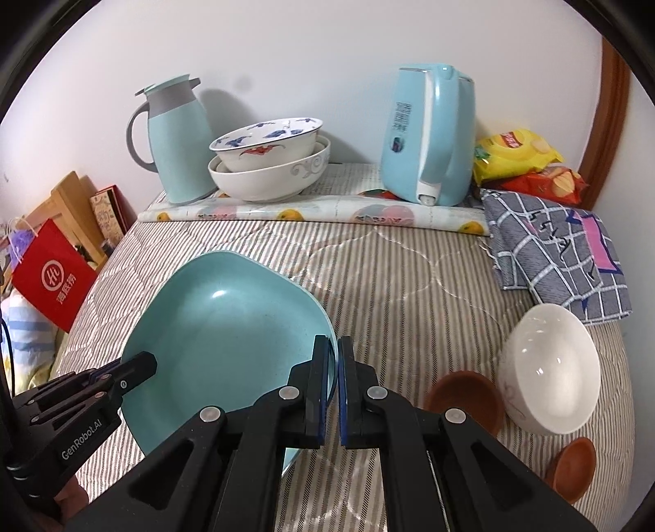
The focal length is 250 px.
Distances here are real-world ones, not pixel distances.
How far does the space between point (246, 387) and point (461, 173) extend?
1.170 feet

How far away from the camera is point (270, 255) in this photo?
1.020 ft

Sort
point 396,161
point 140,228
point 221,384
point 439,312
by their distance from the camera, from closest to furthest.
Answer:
point 221,384 → point 439,312 → point 396,161 → point 140,228

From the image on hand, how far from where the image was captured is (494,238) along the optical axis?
0.876 feet

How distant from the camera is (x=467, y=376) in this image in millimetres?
176

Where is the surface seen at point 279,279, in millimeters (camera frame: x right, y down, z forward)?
(-30, 0, 142)

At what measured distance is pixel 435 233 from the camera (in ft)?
1.042

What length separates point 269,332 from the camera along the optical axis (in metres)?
0.145

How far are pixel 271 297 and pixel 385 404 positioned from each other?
98 mm

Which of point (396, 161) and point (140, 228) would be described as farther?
point (140, 228)

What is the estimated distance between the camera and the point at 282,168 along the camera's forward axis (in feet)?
0.963

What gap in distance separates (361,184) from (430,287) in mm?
223

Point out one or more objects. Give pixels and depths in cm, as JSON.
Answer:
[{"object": "fruit-print mat", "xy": [311, 215], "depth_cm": 32.9}]

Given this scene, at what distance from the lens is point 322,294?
0.270 metres

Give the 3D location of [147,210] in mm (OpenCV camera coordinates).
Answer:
(-367, -135, 391)

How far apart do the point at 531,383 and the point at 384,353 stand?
0.151 metres

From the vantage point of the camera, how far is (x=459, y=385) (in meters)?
0.178

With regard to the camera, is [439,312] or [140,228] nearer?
[439,312]
